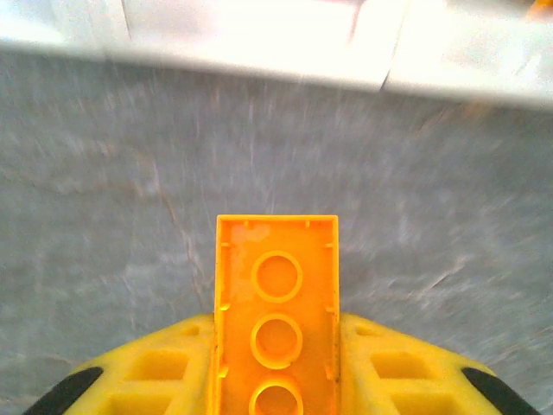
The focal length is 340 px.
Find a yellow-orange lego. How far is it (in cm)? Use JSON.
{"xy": [277, 307], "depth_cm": 8.3}
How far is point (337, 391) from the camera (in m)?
0.072
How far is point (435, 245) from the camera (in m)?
0.143
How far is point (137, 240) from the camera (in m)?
0.155
